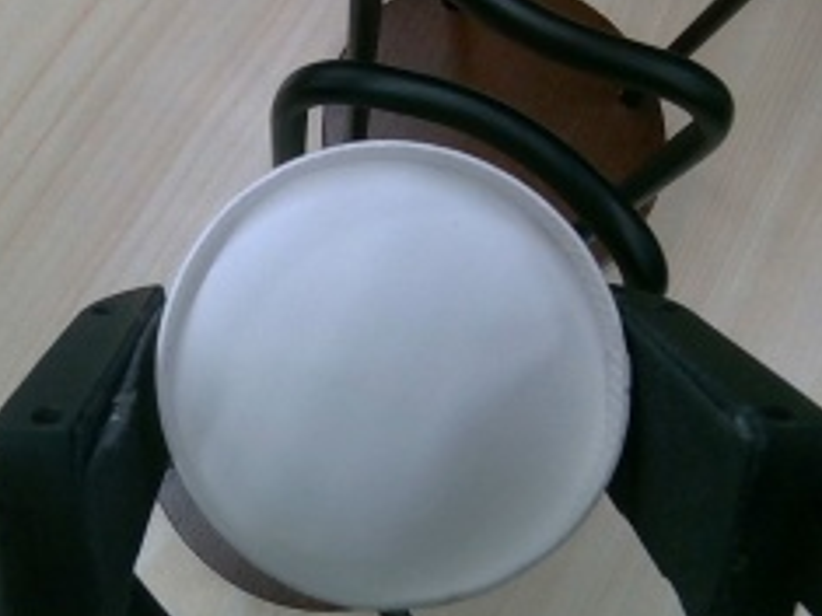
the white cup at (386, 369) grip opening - 0.051 m
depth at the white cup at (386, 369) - 0.082 m
